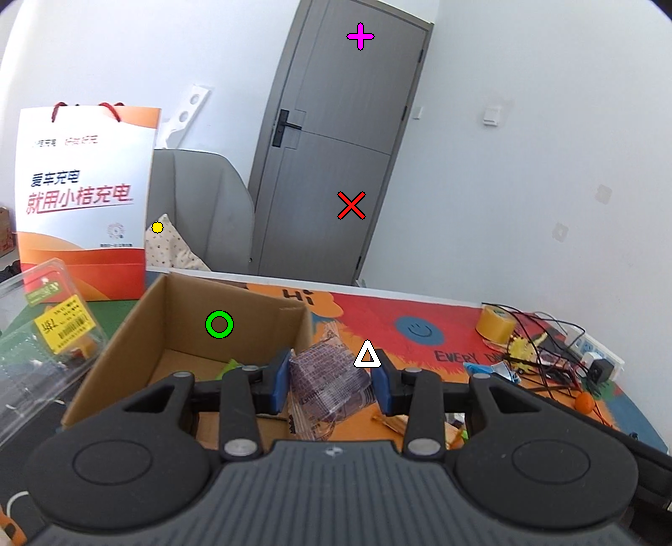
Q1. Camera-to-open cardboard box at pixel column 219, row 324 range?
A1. Looks like 30.4 cm.

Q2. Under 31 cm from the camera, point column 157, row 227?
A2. Nope

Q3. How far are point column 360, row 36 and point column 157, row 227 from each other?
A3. Straight line: 167.0 cm.

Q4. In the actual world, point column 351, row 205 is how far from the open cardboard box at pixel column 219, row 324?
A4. Around 179.6 cm.

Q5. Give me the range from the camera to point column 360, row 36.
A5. Close to 147.7 cm.

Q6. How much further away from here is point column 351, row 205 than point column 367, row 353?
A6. Around 157.0 cm, I think.

